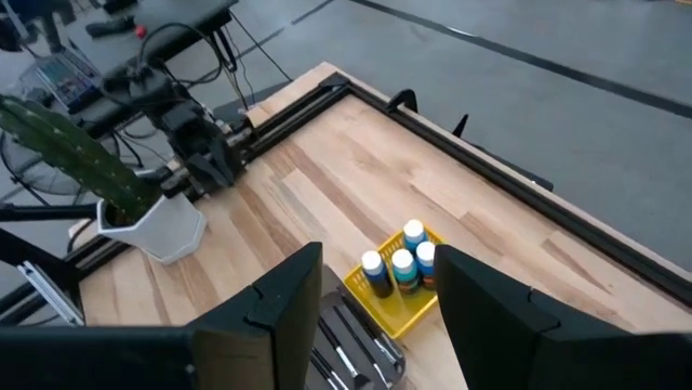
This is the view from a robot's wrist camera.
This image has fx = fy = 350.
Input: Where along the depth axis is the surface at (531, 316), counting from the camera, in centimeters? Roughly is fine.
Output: Its depth is about 6 cm.
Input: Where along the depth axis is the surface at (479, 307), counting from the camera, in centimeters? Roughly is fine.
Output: Its depth is about 8 cm.
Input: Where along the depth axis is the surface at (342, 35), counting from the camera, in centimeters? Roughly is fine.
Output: Its depth is about 285 cm.
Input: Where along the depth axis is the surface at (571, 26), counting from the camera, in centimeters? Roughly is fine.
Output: Its depth is about 220 cm.
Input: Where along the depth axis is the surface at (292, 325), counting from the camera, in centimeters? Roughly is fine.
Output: Its depth is about 7 cm.
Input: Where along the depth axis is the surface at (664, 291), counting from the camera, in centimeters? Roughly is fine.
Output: Its depth is about 45 cm.
